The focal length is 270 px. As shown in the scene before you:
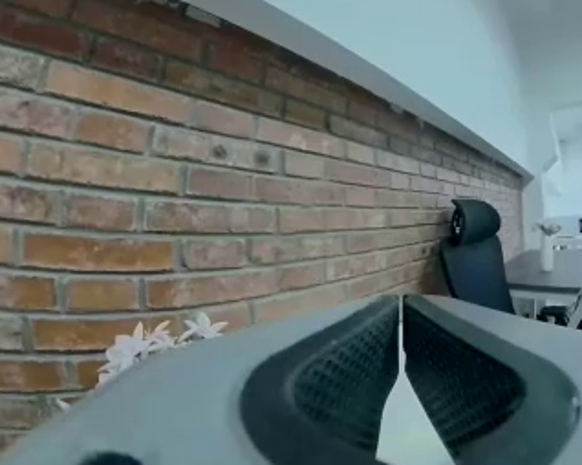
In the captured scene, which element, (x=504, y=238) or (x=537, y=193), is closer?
(x=504, y=238)

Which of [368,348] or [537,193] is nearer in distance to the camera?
[368,348]

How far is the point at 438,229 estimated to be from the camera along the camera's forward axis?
951 millimetres

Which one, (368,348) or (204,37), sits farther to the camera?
(204,37)

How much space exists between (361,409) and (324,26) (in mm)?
553

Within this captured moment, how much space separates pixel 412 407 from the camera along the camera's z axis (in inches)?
17.78

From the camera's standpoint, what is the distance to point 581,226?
6.154 feet

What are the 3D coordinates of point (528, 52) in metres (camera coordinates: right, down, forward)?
(2.241, -1.742, 1.618)

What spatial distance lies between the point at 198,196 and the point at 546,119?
9.380 ft

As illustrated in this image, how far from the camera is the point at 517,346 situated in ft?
0.20

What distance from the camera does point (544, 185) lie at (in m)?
1.80

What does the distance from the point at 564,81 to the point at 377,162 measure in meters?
2.53

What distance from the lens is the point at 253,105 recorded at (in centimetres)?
52.5

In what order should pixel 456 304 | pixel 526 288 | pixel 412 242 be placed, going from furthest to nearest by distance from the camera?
pixel 526 288 > pixel 412 242 > pixel 456 304

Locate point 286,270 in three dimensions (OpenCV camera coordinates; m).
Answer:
(-0.010, 0.077, 0.598)

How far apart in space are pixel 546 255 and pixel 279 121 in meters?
1.52

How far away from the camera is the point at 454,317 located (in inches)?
3.26

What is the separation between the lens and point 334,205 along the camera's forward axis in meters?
0.66

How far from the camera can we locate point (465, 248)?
882 mm

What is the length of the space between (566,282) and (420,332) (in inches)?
54.36

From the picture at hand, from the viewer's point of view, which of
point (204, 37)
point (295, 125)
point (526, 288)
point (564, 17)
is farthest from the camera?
point (564, 17)

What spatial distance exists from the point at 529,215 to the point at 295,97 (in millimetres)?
2571

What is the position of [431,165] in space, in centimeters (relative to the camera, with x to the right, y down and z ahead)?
(51.3, -23.9, 91.4)
